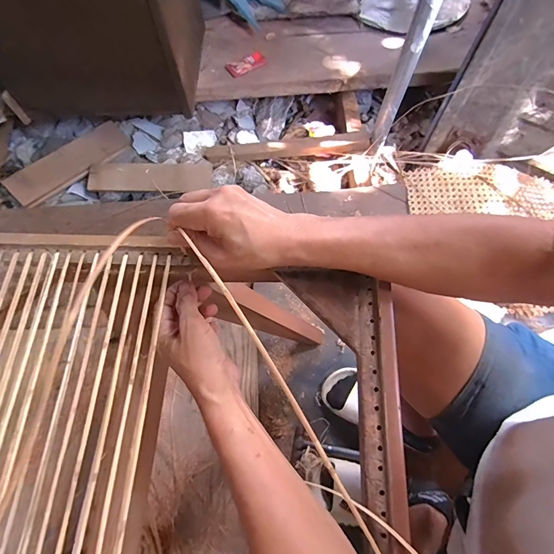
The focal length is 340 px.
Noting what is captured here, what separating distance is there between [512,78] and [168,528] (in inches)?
54.37

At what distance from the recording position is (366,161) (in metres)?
1.048

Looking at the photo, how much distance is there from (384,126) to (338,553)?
3.469 feet

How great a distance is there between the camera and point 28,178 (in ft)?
3.486

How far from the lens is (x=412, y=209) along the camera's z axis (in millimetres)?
908

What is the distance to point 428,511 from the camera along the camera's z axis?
0.572 m

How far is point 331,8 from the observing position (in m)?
1.249

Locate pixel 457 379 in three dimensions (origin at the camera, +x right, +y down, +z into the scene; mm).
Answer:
(207, 118, 391)

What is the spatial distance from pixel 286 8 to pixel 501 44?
2.471 feet

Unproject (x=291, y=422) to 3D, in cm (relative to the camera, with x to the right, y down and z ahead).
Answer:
(3.1, 30.7, 71.8)

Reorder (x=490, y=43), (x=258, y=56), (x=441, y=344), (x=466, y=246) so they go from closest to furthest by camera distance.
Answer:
1. (x=466, y=246)
2. (x=441, y=344)
3. (x=490, y=43)
4. (x=258, y=56)

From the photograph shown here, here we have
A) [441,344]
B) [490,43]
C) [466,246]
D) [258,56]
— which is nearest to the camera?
[466,246]

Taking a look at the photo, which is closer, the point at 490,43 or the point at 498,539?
the point at 498,539

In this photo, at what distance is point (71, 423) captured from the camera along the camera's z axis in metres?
0.315

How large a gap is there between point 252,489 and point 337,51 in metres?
1.360

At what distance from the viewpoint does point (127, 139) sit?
47.38 inches

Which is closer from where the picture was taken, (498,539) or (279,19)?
(498,539)

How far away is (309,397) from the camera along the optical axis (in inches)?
29.44

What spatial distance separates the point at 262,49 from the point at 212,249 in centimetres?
116.8

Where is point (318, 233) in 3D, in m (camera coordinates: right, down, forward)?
(0.038, -0.041, 0.318)

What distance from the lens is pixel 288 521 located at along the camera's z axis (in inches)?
10.01

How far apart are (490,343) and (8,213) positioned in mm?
1150

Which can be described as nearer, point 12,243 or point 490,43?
point 12,243
